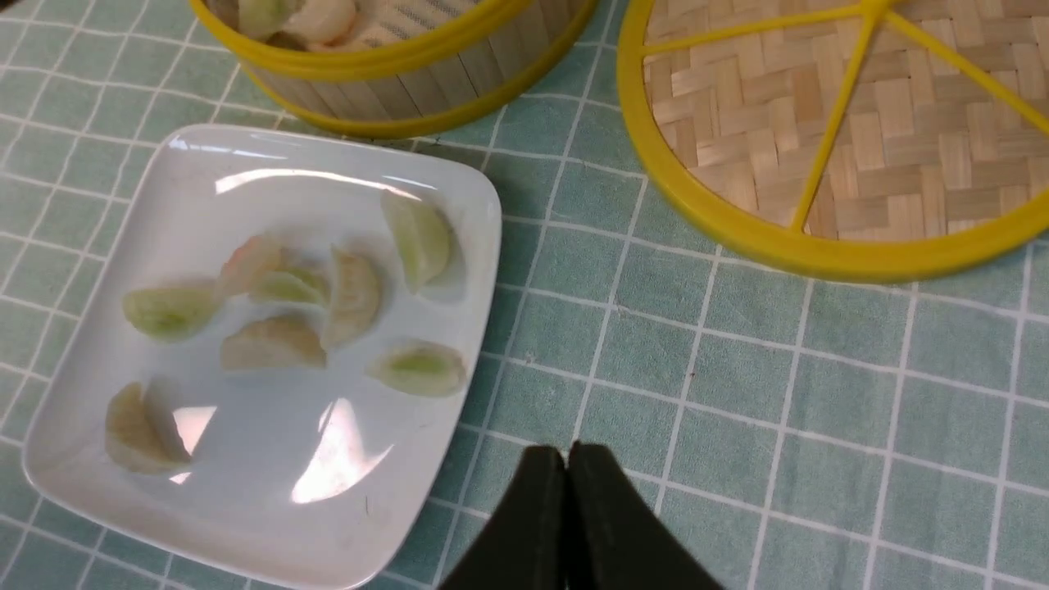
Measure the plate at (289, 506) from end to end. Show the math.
True size ~ 24.0 cm
Endpoints: (193, 558), (349, 142)
Apparent size = sqrt((349 - 193)**2 + (558 - 142)**2) = 444 px
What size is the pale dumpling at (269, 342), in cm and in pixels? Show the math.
True size ~ 5.3 cm
Endpoints: (222, 344), (319, 341)
Apparent size = sqrt((319 - 222)**2 + (344 - 341)**2) = 97 px
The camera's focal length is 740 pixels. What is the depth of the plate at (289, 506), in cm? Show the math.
Depth = focal length * true size / apparent size = 740 * 24.0 / 444 = 40.0 cm
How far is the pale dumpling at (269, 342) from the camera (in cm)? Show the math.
Depth = focal length * true size / apparent size = 740 * 5.3 / 97 = 40.4 cm
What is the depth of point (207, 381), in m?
0.419
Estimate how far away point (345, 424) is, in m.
0.393
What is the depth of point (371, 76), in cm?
39.4
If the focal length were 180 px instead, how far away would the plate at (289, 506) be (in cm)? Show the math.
Depth = focal length * true size / apparent size = 180 * 24.0 / 444 = 9.7 cm
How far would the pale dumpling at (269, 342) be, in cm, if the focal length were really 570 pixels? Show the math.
Depth = focal length * true size / apparent size = 570 * 5.3 / 97 = 31.1 cm
